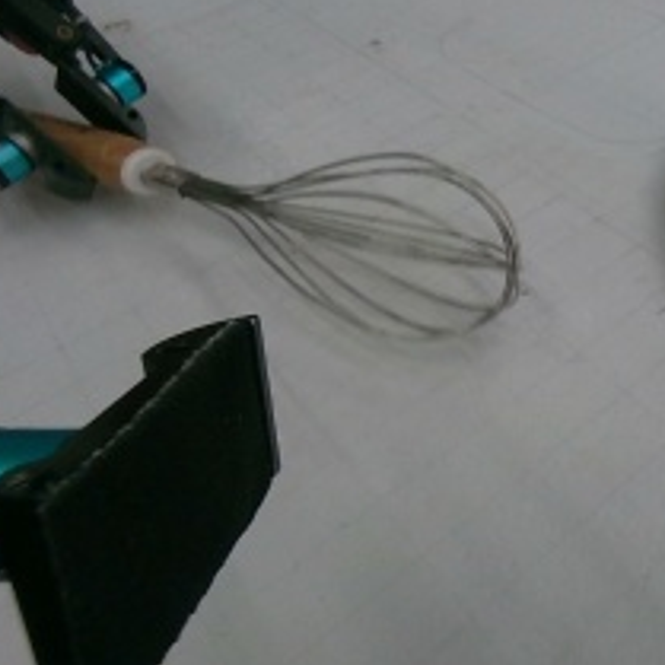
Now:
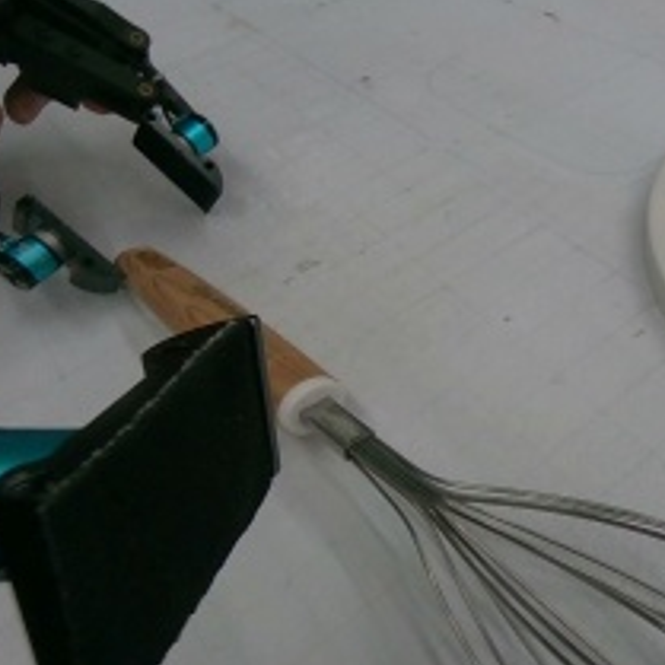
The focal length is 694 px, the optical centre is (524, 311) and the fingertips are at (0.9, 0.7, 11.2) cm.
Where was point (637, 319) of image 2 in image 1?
[662, 295]
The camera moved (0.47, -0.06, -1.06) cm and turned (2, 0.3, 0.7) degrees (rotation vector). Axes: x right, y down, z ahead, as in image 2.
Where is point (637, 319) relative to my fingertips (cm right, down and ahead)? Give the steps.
In image 1: (662, 295)
Lens distortion: small
With the camera's turn undone = (662, 295) rotated by (-2, -0.3, -0.7) degrees = (658, 318)
Disparity in x = 658 - 637 = 21 px
Pixels from centre = 658 - 524 = 134 px
Depth = (focal length * move right - pixels from centre * move ahead) / disparity = (694 * 0.47 - 134 * (-1.06)) / 21 = (326.18 - (-142.04)) / 21 = 468.22 / 21 = 22.3 cm
Right of the camera = (x - centre x) * depth / focal length = (637 - 524) * 22.3 / 694 = 3.6 cm
Down from the camera = (y - centre y) * depth / focal length = (319 - 311) * 22.3 / 694 = 0.3 cm
Offset = (right, down, depth) - fingertips = (3.6, 0.3, 22.3) - (0.9, 0.7, 11.2) = (2.7, -0.4, 11.1) cm
Would closing now pinch that exact spot? no
